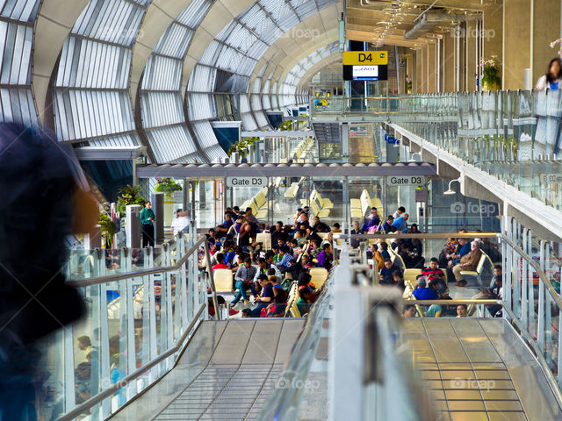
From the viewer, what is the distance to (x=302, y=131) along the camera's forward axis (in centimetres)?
5627

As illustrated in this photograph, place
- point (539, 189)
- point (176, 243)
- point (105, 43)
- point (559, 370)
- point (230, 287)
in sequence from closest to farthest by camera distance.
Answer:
point (559, 370) → point (176, 243) → point (539, 189) → point (230, 287) → point (105, 43)

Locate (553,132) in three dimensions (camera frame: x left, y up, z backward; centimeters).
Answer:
(-325, 94, -1034)

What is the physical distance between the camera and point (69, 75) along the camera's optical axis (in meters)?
31.1

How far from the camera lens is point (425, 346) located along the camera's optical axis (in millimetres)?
8017

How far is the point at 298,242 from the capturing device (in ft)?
76.2

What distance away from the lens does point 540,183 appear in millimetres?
11364

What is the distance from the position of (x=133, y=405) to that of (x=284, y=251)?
14.0 metres

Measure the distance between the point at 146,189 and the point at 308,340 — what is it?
28766mm

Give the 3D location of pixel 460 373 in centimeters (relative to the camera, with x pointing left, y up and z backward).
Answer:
(-146, -132, -700)

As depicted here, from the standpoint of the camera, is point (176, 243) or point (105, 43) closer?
point (176, 243)

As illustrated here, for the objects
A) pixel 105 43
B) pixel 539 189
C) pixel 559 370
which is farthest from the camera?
pixel 105 43

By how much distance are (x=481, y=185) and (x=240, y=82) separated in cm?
6035

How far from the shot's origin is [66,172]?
3108mm

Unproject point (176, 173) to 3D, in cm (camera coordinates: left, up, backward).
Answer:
(350, 125, -2906)

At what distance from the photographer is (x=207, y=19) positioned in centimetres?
4915

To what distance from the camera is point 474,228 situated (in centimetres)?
1611

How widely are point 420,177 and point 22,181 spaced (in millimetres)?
26421

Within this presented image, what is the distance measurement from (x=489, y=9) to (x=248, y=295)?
75.4 ft

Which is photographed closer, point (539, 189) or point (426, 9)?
point (539, 189)

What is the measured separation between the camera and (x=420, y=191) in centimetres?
2904

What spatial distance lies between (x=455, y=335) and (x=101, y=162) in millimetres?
22560

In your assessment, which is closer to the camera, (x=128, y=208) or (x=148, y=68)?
(x=128, y=208)
